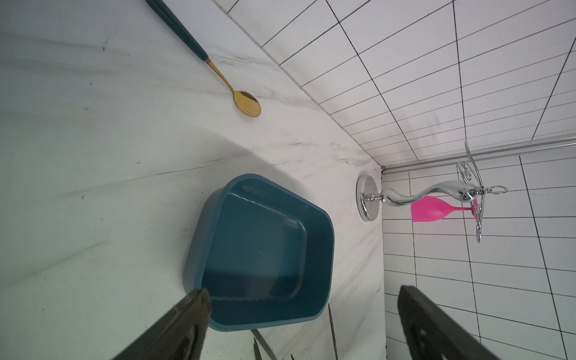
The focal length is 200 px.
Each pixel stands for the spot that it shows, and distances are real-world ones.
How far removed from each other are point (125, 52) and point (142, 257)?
211 millimetres

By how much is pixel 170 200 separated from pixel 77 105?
11.7 centimetres

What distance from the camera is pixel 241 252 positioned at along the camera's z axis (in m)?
0.31

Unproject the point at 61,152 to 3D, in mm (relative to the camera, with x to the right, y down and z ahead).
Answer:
(-210, -24, 180)

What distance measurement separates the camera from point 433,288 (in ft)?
2.35

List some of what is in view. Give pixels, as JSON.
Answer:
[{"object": "box", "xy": [199, 243]}]

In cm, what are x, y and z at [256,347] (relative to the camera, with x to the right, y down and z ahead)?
(-6.3, 24.0, 31.0)

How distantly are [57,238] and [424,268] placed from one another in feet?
3.02

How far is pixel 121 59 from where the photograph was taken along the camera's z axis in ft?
0.73

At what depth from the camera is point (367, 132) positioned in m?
0.67

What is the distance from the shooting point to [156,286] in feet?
0.73

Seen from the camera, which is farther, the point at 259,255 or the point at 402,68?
the point at 402,68

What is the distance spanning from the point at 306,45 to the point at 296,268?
41.7cm

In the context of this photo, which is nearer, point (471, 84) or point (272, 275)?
point (272, 275)

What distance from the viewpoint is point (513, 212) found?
0.64m

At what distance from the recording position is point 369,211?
677mm

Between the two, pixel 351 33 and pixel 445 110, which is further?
pixel 445 110

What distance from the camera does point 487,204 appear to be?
681 mm
